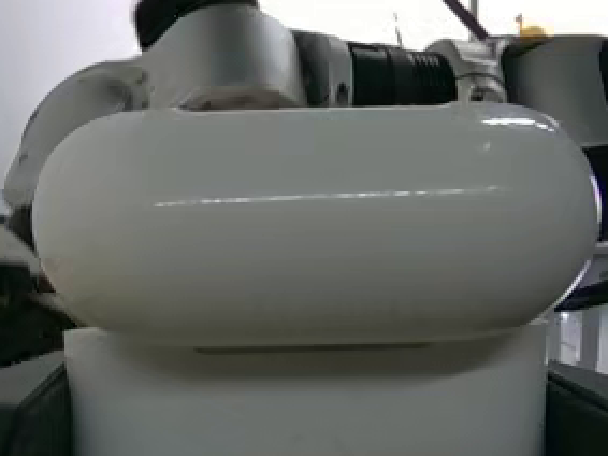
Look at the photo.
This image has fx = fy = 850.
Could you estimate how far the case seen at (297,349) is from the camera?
0.085 m
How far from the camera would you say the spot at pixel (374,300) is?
0.079 m
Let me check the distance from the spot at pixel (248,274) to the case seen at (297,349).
0.012 m
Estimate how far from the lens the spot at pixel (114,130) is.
0.083 m
